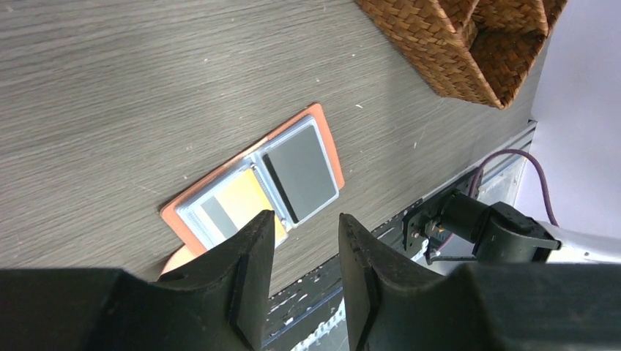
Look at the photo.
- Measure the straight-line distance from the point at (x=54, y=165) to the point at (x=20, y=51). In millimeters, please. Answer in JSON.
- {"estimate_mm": 63}
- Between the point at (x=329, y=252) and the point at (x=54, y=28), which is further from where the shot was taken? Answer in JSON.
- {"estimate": "point at (x=329, y=252)"}
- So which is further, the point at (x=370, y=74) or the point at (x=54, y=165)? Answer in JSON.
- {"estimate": "point at (x=370, y=74)"}
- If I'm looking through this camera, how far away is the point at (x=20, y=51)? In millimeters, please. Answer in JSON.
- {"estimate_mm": 159}
